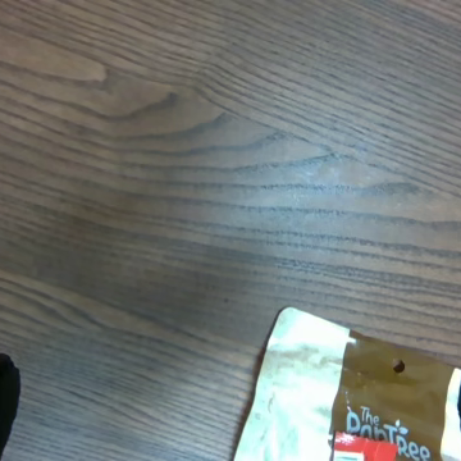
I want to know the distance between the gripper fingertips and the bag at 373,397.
17.3 centimetres
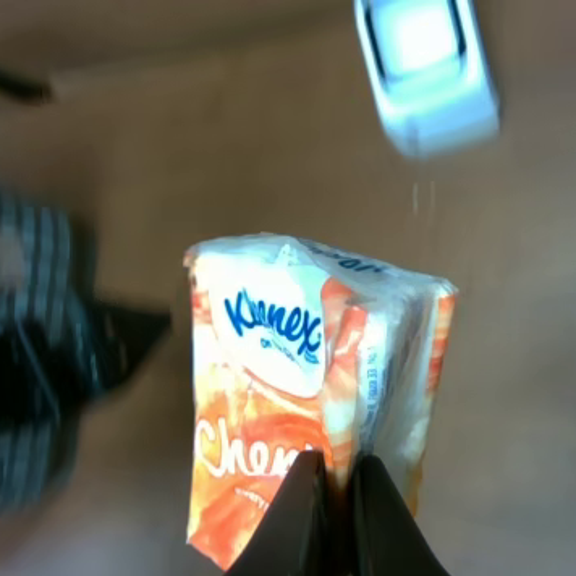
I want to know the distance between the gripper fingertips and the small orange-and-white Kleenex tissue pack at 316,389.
1.9 centimetres
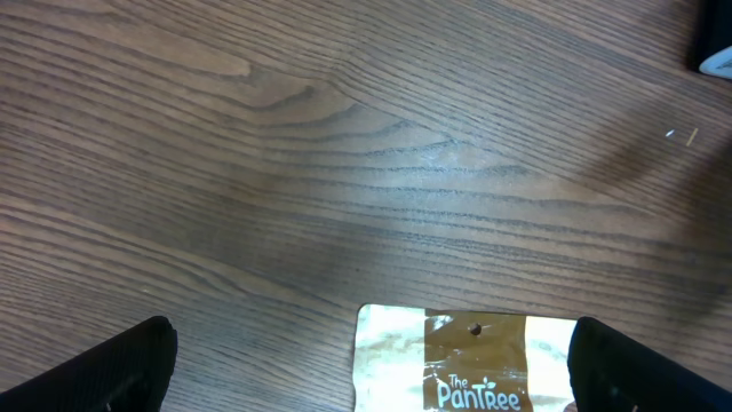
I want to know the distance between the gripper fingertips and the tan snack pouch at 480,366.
19.4 centimetres
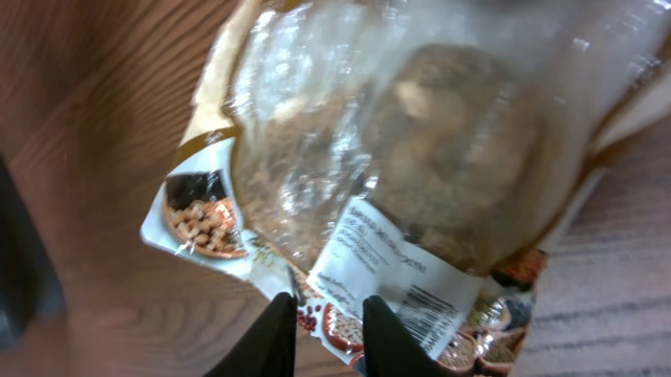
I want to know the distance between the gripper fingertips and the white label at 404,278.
2.3 centimetres
